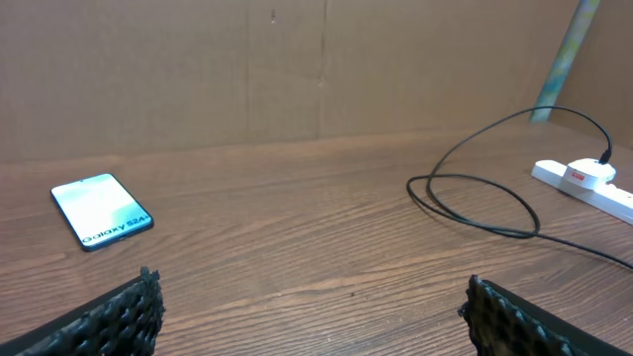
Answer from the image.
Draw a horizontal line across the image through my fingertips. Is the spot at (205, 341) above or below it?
Below.
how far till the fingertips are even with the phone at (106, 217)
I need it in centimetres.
24.3 centimetres.
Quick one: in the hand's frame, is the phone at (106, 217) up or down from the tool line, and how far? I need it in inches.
Down by 5.2 inches.
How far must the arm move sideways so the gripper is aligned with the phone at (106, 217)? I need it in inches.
Left by 9.7 inches.
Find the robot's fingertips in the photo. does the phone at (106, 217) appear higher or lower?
Higher.
